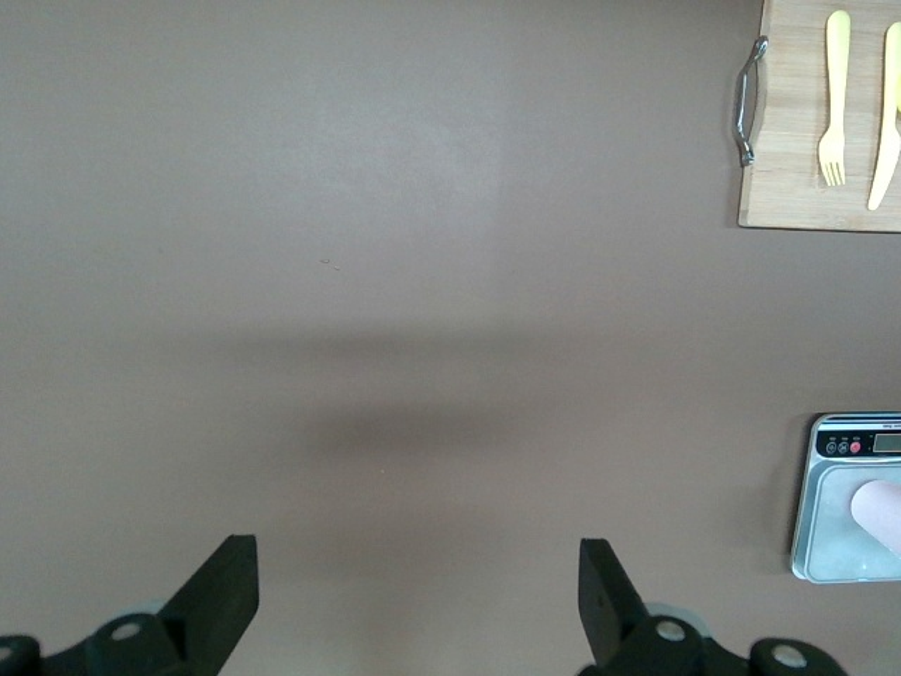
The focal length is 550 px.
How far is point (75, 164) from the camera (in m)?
0.486
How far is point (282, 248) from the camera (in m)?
0.519
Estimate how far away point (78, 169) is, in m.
0.487
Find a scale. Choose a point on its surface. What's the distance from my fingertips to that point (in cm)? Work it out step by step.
Where the fingertips would meet: at (420, 550), depth ≈ 16.4 cm
Scale: at (849, 506), depth ≈ 60.3 cm
Ahead = object depth - fingertip depth = 60.3 - 16.4 = 43.9 cm
Right of the fingertips ≈ 45.0 cm
Down from the fingertips ≈ 11.9 cm
Distance = √(ahead² + right² + down²) = √(43.9² + 45.0² + 11.9²) = 64.0 cm
